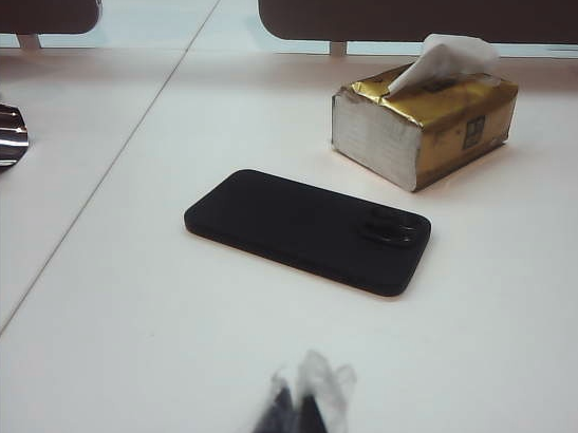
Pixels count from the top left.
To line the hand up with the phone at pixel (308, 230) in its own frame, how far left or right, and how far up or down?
left by 1.5 centimetres, down by 8.4 centimetres
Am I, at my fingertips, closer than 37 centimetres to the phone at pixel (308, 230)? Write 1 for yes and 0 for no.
1
